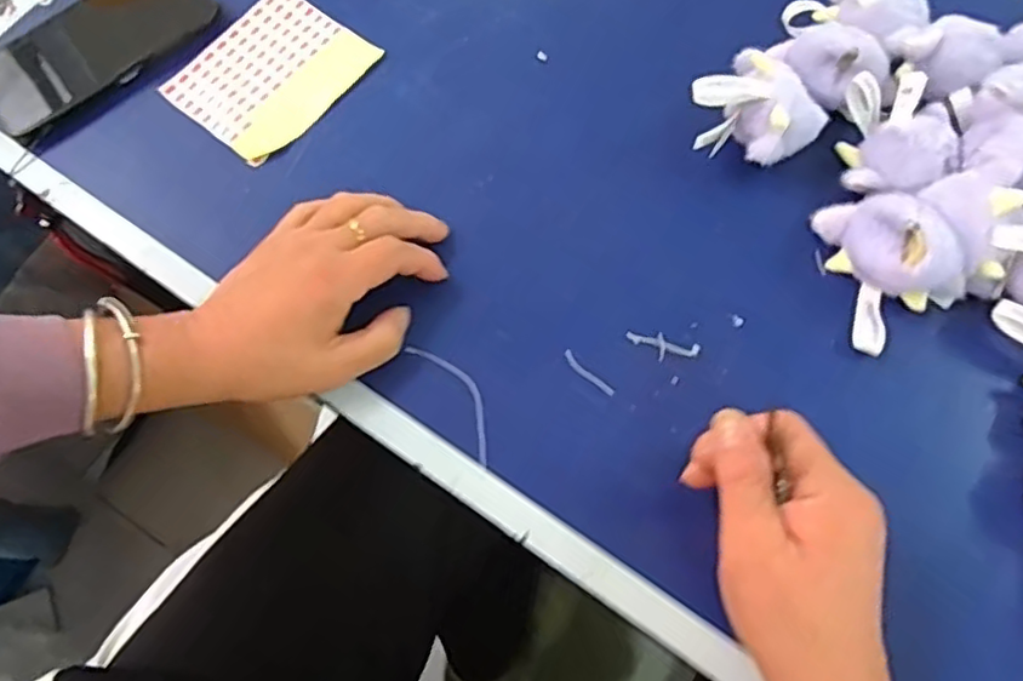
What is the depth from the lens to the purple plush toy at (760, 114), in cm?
44.8
